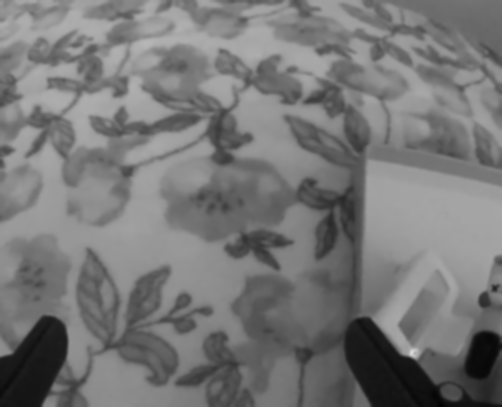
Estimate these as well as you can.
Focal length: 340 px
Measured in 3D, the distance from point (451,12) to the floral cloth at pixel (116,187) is 44.7 cm.
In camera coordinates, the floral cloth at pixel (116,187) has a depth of 20.6 cm.
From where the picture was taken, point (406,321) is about 15.1 cm away.
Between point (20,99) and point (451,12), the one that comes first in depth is point (20,99).
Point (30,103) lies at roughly 23.7 cm from the camera.
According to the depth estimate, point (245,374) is 15.9 cm from the camera.
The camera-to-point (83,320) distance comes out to 16.6 cm.
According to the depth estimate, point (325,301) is 17.8 cm from the camera.
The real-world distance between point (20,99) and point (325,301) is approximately 28.7 cm.
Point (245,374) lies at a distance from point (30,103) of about 26.4 cm.
